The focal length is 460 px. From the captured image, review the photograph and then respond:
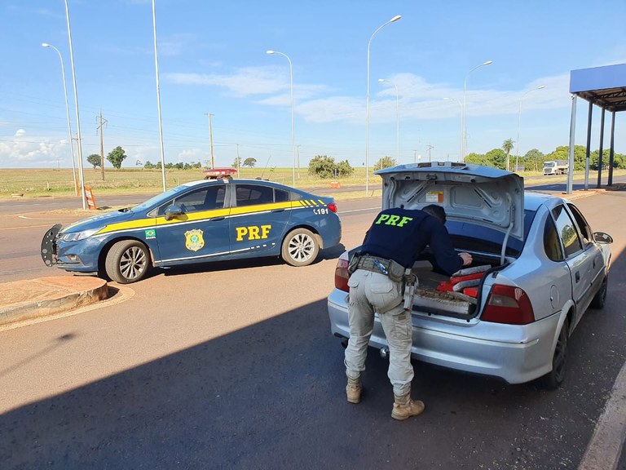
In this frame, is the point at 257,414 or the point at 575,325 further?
the point at 575,325

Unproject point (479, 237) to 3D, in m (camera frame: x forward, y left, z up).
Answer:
(4.23, -1.52, -0.02)

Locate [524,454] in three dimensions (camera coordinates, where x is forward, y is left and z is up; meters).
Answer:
(2.72, -1.24, -1.29)

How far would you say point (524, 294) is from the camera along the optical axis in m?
3.05

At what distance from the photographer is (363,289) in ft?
10.0

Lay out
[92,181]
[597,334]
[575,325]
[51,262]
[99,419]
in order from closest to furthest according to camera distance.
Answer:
1. [99,419]
2. [575,325]
3. [597,334]
4. [51,262]
5. [92,181]

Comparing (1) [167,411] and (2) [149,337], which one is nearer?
(1) [167,411]

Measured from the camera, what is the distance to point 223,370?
389cm

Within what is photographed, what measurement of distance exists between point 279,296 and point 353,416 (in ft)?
10.3

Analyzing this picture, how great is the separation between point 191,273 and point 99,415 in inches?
178

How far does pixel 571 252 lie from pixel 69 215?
1863 cm

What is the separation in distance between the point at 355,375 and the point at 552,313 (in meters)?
1.45

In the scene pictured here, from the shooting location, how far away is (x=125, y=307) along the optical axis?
5758mm

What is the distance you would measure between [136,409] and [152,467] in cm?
74

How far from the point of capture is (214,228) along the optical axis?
734 centimetres

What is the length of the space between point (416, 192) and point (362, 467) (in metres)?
2.61

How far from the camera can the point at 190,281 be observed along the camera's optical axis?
7.14 metres

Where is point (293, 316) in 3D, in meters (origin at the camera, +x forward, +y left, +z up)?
(5.30, 0.22, -0.93)

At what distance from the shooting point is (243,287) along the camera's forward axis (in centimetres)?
670

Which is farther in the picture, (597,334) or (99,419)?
(597,334)

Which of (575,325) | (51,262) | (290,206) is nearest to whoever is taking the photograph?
(575,325)

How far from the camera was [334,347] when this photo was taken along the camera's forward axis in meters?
4.30

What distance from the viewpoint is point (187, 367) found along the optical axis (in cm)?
396
